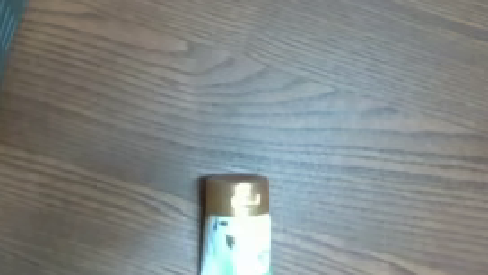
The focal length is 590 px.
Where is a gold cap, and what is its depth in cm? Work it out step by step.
Location: (234, 195)
Endpoints: (205, 195), (268, 195)
Size in the image = 268 - 205 = 63 px
Physical size ~ 4.7 cm
Depth = focal length * physical size / size in the image = 590 * 4.7 / 63 = 44.0 cm
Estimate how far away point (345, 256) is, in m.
0.472
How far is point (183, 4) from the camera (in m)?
0.486
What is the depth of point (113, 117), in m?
0.465
